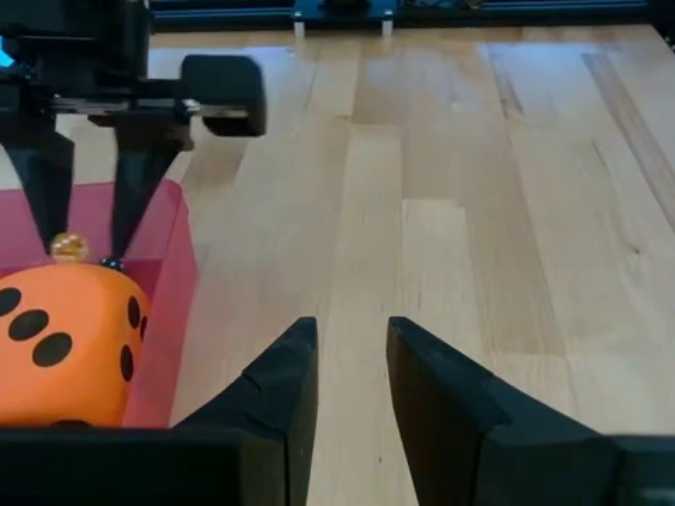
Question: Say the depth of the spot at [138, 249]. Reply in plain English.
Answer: The camera is 32.6 cm from the spot at [138, 249].

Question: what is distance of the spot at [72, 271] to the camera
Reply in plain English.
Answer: About 22.5 cm.

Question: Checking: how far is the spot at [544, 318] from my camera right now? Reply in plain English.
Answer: Close to 31.8 cm.

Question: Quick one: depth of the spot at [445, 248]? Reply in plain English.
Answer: 35.6 cm, roughly.

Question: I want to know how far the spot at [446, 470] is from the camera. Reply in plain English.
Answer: 7.2 cm or so.

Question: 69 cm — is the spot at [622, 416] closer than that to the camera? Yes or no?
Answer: Yes.

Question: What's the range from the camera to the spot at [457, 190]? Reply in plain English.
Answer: The camera is 39.6 cm from the spot at [457, 190].

